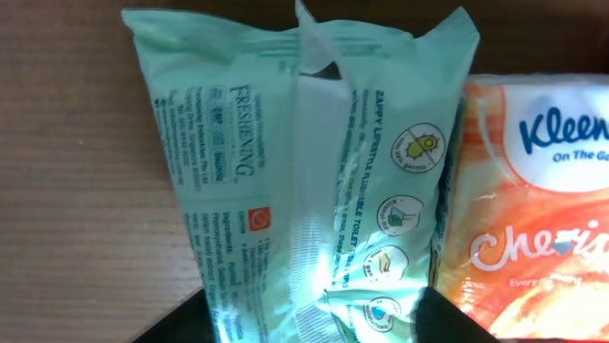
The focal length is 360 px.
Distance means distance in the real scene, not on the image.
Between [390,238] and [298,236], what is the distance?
2.4 centimetres

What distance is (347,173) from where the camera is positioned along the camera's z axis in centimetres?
8.6

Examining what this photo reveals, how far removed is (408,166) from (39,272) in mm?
129

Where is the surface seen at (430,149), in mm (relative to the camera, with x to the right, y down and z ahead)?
(31, -5, 86)

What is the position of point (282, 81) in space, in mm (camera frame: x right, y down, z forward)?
(-5, -21, 83)

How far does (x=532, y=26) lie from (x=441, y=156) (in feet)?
0.16

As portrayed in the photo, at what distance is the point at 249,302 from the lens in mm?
90

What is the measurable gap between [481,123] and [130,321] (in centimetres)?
13.4

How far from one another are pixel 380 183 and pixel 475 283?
4.0 cm

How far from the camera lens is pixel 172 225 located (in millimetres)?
119

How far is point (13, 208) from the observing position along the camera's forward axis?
11.8 centimetres

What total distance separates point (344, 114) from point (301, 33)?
23 millimetres

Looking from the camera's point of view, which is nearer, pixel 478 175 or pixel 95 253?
pixel 478 175

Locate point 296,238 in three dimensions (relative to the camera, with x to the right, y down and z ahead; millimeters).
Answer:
(-2, 17, 90)

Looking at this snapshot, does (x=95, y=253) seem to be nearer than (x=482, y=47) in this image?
No

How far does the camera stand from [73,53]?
0.336ft

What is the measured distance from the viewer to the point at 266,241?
0.09 meters

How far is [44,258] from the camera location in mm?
124

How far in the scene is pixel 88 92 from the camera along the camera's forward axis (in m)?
0.11

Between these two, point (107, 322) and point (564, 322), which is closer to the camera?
point (564, 322)

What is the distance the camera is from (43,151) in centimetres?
11.2
